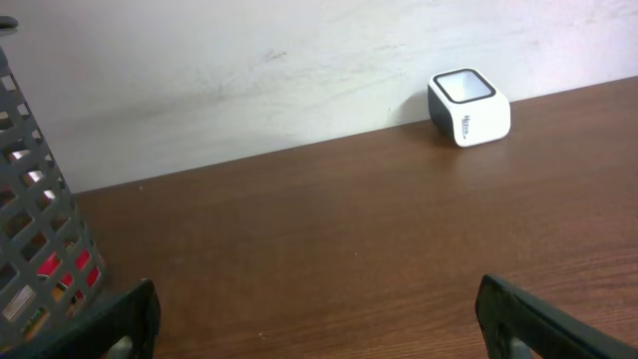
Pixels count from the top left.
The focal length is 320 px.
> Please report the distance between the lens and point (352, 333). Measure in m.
Roughly 0.274 m
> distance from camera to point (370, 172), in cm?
Roughly 50.0 cm
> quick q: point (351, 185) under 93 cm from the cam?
Yes
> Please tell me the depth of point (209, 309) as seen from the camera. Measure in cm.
Roughly 32.6 cm
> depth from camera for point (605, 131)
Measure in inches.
Roughly 18.4 in
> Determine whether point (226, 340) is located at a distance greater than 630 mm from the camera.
No
